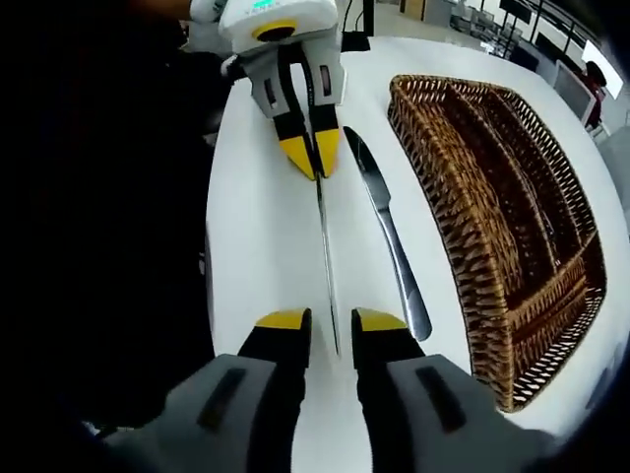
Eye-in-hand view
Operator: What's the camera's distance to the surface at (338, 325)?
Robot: 14.5 cm
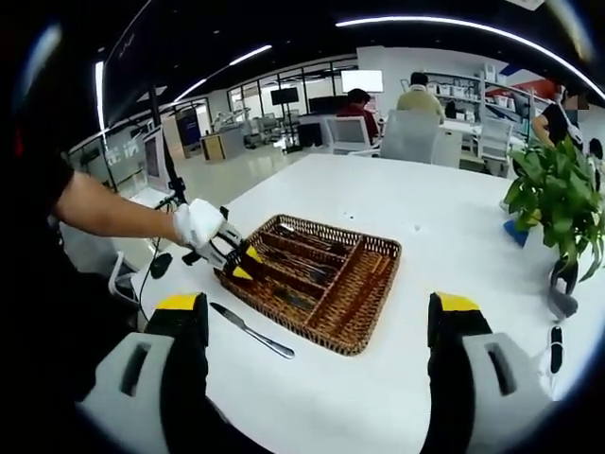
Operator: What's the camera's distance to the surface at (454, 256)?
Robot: 40.3 cm
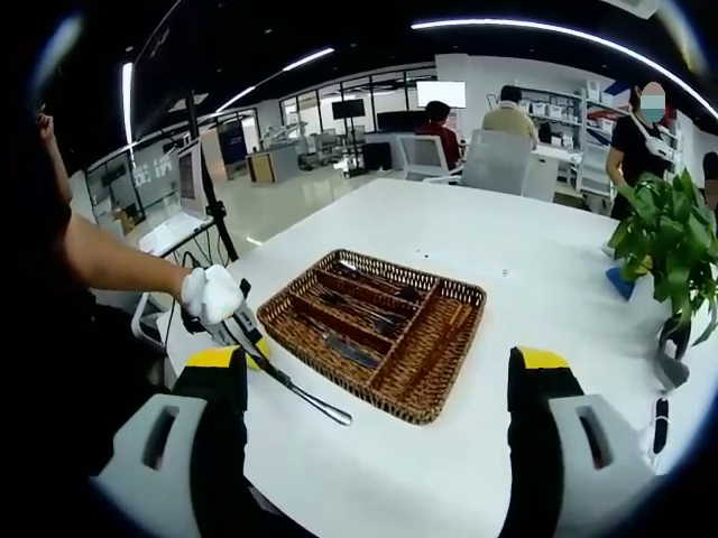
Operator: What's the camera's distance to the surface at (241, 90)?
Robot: 436.3 cm
